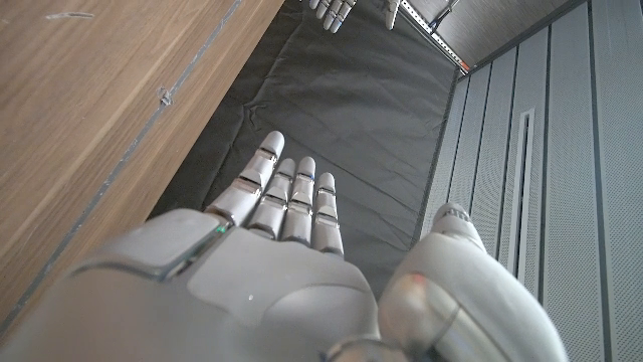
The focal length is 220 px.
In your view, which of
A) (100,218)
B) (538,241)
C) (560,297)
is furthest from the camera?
(538,241)

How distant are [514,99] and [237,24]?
1978 millimetres

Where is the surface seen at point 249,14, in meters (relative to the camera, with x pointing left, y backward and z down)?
(0.185, -0.543, -0.392)

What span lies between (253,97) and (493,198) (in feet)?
5.12

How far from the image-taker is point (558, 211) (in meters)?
1.15

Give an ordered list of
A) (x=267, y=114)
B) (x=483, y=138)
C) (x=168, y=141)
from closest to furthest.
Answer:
(x=168, y=141) → (x=267, y=114) → (x=483, y=138)

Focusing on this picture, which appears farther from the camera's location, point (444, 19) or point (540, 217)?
point (444, 19)

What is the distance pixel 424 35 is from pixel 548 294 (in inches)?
50.19

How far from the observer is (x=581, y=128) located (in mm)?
1216

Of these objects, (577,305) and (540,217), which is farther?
(540,217)

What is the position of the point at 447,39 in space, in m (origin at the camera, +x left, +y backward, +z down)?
(-1.089, -1.991, -1.230)

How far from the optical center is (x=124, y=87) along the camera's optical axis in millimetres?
264

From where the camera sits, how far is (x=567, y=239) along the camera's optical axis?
1.07 meters

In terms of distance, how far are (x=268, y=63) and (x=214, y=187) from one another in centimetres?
41.4

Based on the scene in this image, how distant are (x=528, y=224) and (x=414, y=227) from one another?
2.672 feet

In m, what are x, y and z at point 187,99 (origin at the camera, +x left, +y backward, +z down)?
(0.273, -0.441, -0.164)

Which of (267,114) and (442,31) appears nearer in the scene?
(267,114)

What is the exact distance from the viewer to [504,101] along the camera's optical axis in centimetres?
171.3

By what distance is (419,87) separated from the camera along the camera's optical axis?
103.2cm

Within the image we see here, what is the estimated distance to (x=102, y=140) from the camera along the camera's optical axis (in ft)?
0.90

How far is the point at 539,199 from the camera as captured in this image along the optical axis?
4.080 feet

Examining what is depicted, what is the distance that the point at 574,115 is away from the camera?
127.1 cm

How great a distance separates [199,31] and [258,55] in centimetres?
39.9
